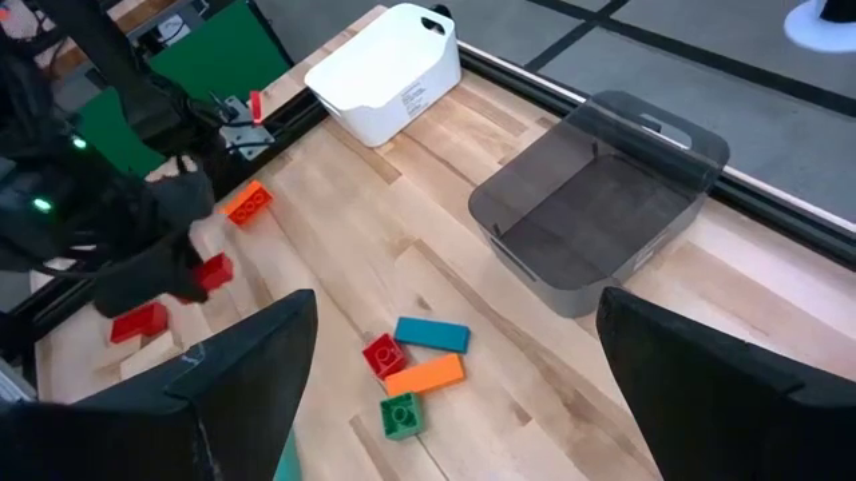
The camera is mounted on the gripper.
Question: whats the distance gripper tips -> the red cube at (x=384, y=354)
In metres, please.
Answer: It measures 0.330 m.

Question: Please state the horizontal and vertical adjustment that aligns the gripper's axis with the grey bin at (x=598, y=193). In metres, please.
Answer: The sideways and vertical offset from the gripper's axis to the grey bin at (x=598, y=193) is 0.171 m to the right and 0.060 m down.

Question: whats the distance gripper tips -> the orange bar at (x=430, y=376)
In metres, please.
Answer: It measures 0.308 m.

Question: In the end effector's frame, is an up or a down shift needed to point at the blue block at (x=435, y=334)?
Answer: To aim directly at the blue block at (x=435, y=334), the end effector must shift, in its own frame, down.

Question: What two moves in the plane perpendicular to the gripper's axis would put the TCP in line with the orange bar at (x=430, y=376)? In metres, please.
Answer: To center the orange bar at (x=430, y=376) on the tool axis, the gripper moves 0.008 m to the left and 0.201 m down.

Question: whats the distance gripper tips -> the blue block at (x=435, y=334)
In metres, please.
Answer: It measures 0.318 m.

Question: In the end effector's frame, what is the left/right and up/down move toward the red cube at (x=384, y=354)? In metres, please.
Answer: To line the gripper up with the red cube at (x=384, y=354) in its own frame, it should move 0.052 m to the left and 0.197 m down.

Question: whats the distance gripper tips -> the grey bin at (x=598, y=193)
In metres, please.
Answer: It measures 0.397 m.

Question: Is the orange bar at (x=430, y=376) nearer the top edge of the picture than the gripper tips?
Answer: No.

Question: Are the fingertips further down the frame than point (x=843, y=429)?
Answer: No.

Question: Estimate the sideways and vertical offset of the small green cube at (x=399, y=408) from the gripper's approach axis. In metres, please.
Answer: It's 0.035 m to the left and 0.219 m down.

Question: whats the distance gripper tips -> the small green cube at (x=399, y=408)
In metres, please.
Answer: It measures 0.305 m.

